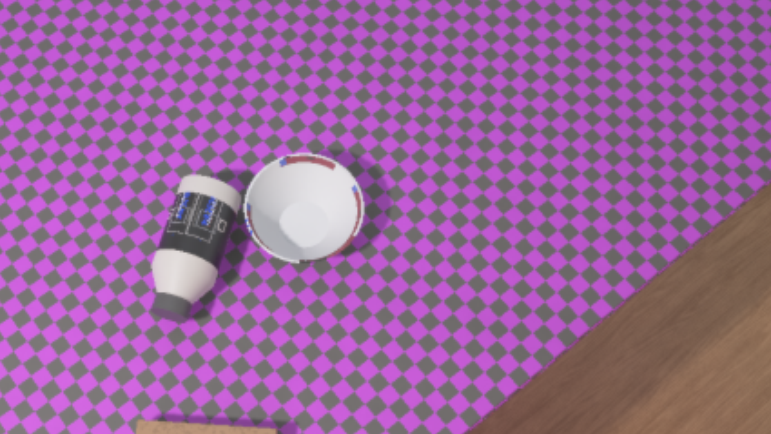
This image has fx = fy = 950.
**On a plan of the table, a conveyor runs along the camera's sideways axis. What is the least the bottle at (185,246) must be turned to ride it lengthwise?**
76 degrees

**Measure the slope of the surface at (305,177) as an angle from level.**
54 degrees

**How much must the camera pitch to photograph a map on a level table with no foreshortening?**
23 degrees

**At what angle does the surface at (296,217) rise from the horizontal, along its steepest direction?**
0 degrees

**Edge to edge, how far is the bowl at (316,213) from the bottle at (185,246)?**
0.7 cm

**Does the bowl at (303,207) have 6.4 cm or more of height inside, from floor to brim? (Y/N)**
N

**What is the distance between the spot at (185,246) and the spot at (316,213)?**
12.2 cm

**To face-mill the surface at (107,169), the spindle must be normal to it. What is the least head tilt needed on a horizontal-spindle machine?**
90 degrees

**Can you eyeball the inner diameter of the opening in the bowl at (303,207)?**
9.1 cm

